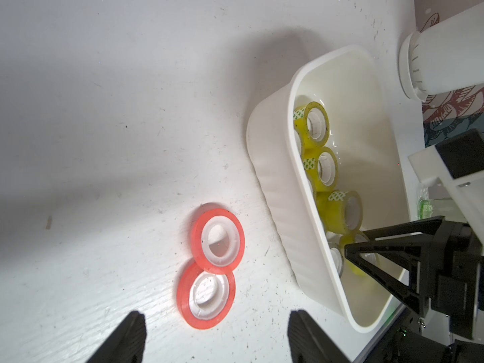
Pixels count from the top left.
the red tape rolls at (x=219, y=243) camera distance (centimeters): 20
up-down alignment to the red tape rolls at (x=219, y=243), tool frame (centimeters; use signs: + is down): 4
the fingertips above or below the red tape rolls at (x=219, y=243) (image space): below
